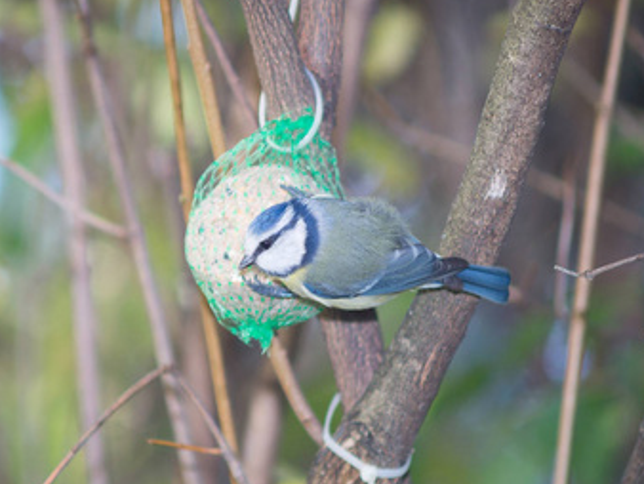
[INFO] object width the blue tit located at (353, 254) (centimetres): 4.5
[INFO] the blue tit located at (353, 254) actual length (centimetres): 10.8
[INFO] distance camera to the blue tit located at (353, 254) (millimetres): 521
